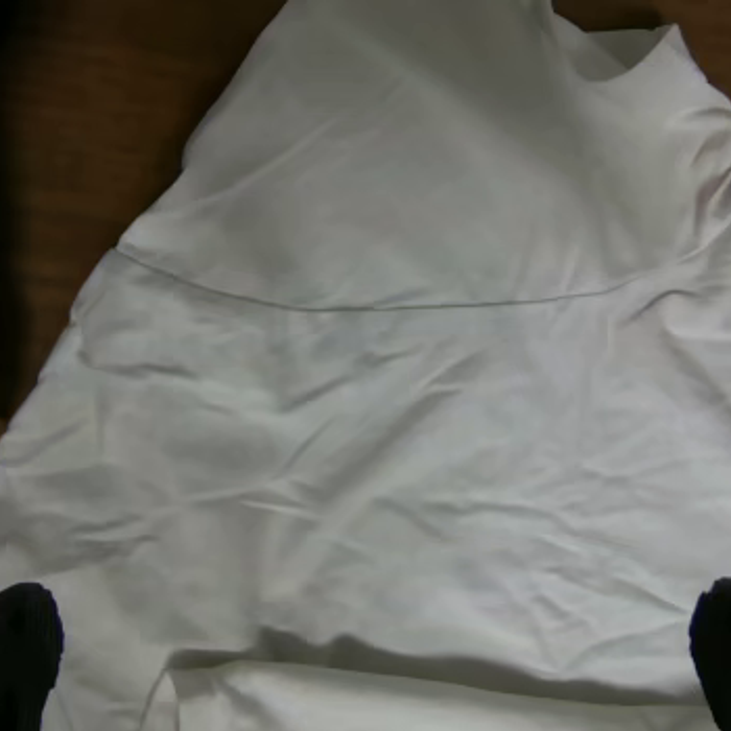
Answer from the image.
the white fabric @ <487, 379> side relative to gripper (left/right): Right
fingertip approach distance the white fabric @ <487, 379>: 15.3 centimetres
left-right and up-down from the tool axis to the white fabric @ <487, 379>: Right by 4.0 centimetres, down by 3.8 centimetres
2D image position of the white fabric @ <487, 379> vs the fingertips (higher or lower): Higher
